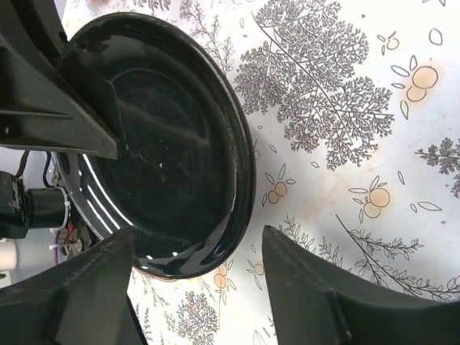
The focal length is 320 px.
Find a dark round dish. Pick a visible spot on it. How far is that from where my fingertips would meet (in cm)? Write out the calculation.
Where the fingertips would meet: pixel (197, 233), depth ≈ 14.9 cm
Dark round dish: pixel (179, 184), depth ≈ 18.2 cm
Ahead = object depth − fingertip depth = 18.2 − 14.9 = 3.3 cm
Right of the fingertips ≈ -1.1 cm
Down from the fingertips ≈ -2.4 cm
Distance = √(ahead² + right² + down²) = √(3.3² + (-1.1)² + (-2.4)²) = 4.2 cm
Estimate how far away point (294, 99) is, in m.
0.202
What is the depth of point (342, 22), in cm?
17.7
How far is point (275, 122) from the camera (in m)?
0.212
